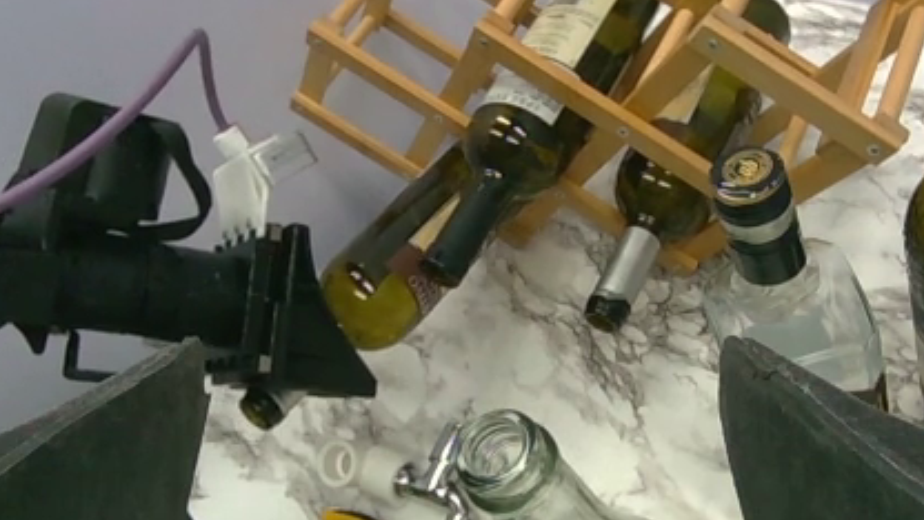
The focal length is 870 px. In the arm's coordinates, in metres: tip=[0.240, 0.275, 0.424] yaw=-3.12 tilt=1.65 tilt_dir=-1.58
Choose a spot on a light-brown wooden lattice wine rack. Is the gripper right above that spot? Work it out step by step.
Light-brown wooden lattice wine rack: at (705, 34)
Where the gripper would land: below the picture
Error right in the picture ≈ 0.063 m
Error up in the picture ≈ 0.310 m
Picture right, in the arm's axes = (cos(yaw), sin(yaw)) = (cos(-3.12), sin(-3.12)) = (-1.000, -0.022)
Picture up, in the arm's axes = (-sin(yaw), cos(yaw)) = (0.022, -1.000)
Move = error right × picture right + error up × picture up = 0.063 × (-1.000, -0.022) + 0.310 × (0.022, -1.000) = (-0.056, -0.311) m
New position = tip + move = (0.240, 0.275) + (-0.056, -0.311) = (0.184, -0.036) m
Length of the move = √((-0.056)² + (-0.311)²) = 0.316 m
Lined up (within 0.02 m)? 0.316 ≥ 0.02, so no
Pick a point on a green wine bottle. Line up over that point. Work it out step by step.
Green wine bottle: at (523, 141)
Where the gripper would land: below the picture
Error right in the picture ≈ -0.063 m
Error up in the picture ≈ 0.359 m
Picture right, in the arm's axes = (cos(yaw), sin(yaw)) = (cos(-3.12), sin(-3.12)) = (-1.000, -0.022)
Picture up, in the arm's axes = (-sin(yaw), cos(yaw)) = (0.022, -1.000)
Move = error right × picture right + error up × picture up = -0.063 × (-1.000, -0.022) + 0.359 × (0.022, -1.000) = (0.071, -0.358) m
New position = tip + move = (0.240, 0.275) + (0.071, -0.358) = (0.311, -0.083) m
Length of the move = √(0.071² + (-0.358)²) = 0.365 m
Lined up before the move (within 0.02 m)? 0.365 ≥ 0.02, so no
